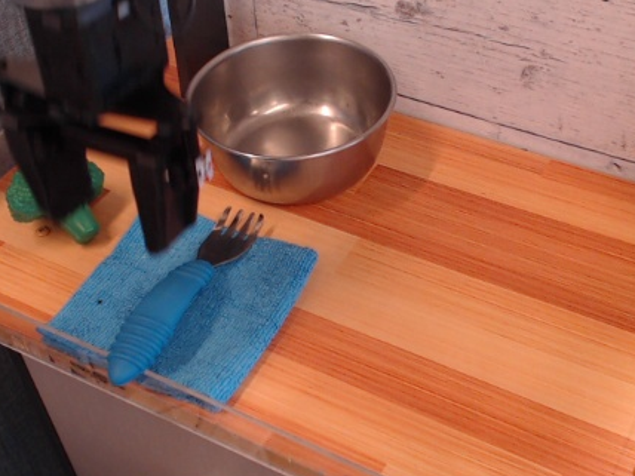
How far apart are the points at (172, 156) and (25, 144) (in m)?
0.069
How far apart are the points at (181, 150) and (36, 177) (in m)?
0.075
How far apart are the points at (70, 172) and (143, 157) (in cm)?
7.0
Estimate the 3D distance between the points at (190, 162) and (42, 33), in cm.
7.0
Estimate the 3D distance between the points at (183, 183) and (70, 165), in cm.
6.8
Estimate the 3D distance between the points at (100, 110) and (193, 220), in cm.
6.5
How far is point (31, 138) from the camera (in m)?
0.368
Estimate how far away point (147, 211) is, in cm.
35.8
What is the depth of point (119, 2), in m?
0.332
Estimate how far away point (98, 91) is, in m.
0.336
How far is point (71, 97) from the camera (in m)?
0.343
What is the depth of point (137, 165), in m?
0.344
